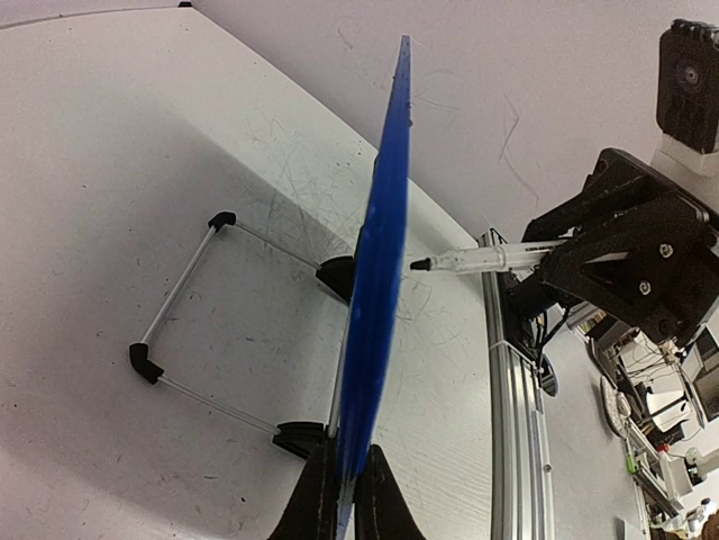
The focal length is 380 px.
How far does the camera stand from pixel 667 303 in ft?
0.475

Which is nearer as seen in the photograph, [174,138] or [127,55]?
[174,138]

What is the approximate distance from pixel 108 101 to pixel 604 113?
28.78 inches

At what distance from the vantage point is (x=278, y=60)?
627 mm

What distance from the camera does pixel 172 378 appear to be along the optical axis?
0.206 meters

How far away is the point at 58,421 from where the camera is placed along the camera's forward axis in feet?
0.477

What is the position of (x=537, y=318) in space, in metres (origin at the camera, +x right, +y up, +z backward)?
(0.314, -0.093, -0.583)

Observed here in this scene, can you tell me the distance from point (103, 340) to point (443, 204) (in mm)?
618

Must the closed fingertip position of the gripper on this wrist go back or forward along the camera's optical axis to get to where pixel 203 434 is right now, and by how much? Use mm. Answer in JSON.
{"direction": "forward", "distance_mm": 103}

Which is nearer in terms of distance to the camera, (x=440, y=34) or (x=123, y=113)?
(x=123, y=113)

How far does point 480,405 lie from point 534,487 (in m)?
0.120

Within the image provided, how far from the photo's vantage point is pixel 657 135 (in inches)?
20.56

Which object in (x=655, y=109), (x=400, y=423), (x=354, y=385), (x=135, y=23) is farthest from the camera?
(x=655, y=109)

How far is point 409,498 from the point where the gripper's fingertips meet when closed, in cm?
21.6

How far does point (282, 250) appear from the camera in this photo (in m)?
0.341

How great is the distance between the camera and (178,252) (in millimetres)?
263

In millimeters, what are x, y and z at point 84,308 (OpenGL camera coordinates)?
(-159, -27, -191)

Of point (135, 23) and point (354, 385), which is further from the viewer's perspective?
point (135, 23)

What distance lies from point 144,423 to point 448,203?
0.627 m

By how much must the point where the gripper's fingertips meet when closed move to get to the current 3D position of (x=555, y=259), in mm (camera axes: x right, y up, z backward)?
(84, 53, -48)

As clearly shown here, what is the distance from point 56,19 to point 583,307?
1.038m

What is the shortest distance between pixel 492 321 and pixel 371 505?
0.509m

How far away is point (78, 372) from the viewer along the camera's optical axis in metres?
0.168

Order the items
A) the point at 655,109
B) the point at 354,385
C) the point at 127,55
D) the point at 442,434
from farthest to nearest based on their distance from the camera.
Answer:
the point at 655,109 > the point at 127,55 > the point at 442,434 > the point at 354,385

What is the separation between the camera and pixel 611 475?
0.518m

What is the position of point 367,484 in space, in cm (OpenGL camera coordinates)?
(0.4, -4.8, -7.3)

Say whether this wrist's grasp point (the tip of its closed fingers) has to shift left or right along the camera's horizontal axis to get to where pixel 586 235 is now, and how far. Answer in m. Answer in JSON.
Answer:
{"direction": "right", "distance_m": 0.099}
